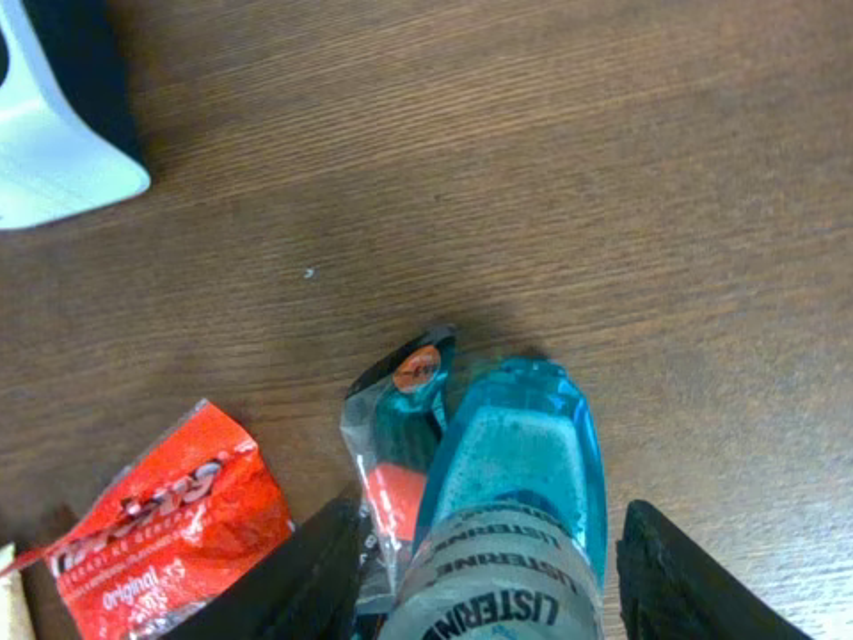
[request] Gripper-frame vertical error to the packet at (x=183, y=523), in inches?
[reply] Down by 3.6in.
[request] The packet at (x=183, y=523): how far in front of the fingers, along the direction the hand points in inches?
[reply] 3.7in.
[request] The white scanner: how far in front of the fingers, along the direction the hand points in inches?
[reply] 5.9in.
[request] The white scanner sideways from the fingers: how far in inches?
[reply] Left by 6.8in.
